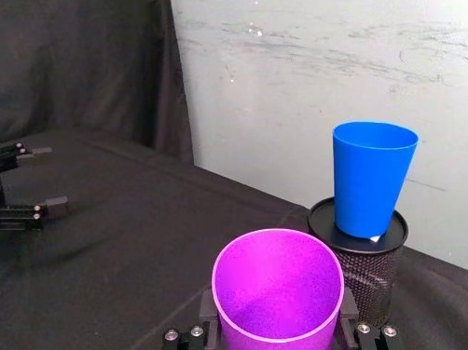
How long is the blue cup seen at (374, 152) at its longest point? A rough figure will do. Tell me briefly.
Roughly 4 inches.
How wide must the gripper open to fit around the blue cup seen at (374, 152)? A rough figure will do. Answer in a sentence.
It's about 2 inches across.
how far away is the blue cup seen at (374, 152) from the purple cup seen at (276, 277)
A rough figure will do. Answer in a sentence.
They're about 5 inches apart.
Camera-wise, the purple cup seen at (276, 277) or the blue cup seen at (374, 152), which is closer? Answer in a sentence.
That's the purple cup.
